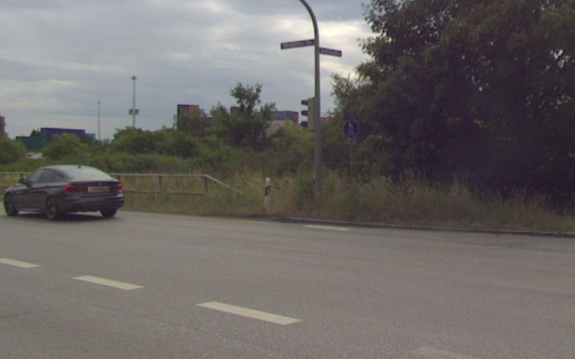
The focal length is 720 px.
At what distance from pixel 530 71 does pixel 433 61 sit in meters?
2.63

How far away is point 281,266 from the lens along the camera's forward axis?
10695 millimetres

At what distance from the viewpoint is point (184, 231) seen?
16.9 m

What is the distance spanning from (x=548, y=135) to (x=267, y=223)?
30.0 feet

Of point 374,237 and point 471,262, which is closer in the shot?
point 471,262

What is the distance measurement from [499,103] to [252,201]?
744 centimetres

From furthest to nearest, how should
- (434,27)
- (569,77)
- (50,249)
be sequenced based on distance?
(434,27) > (569,77) > (50,249)

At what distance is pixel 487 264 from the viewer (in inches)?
415

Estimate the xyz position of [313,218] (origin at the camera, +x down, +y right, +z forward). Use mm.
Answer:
(948, 691, 18131)

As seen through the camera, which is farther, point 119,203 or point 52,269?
point 119,203

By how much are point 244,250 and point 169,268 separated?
2.57 meters

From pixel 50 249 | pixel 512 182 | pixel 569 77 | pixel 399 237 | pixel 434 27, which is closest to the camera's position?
pixel 50 249

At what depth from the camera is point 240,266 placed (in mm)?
10723

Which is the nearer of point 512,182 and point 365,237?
point 365,237

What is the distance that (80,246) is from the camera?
14337 millimetres

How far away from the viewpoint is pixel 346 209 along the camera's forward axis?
58.4ft

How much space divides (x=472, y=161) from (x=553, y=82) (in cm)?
433

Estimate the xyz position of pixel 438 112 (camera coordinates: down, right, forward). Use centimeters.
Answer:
(-199, 462, 2154)

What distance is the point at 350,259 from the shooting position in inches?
448

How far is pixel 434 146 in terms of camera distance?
25.4m

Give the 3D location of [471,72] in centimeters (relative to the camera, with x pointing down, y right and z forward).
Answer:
(-326, 577, 2202)

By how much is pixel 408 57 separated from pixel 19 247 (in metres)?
10.9

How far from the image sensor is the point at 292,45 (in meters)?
19.8
